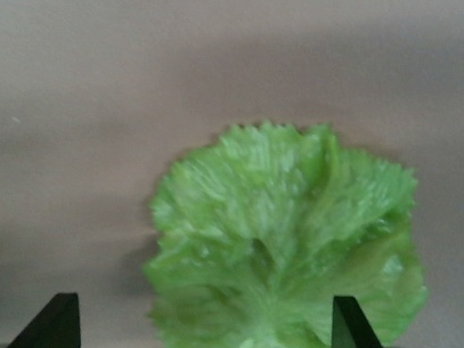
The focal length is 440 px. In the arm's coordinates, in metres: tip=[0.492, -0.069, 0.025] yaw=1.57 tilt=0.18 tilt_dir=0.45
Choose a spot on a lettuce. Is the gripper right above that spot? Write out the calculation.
Lettuce: at (284, 248)
Going straight down, the gripper lands at: (208, 279)
Error right in the picture ≈ 0.031 m
Error up in the picture ≈ 0.012 m
Picture right, in the arm's axes = (cos(yaw), sin(yaw)) = (cos(1.57), sin(1.57)) = (0.001, 1.000)
Picture up, in the arm's axes = (-sin(yaw), cos(yaw)) = (-1.000, 0.001)
Move = error right · picture right + error up · picture up = 0.031 · (0.001, 1.000) + 0.012 · (-1.000, 0.001) = (-0.012, 0.031) m
Goal = tip + move = (0.492, -0.069) + (-0.012, 0.031) = (0.480, -0.038) m
Distance to move = √((-0.012)² + 0.031²) = 0.033 m
Lined up (within 0.02 m)? 0.033 ≥ 0.02, so no
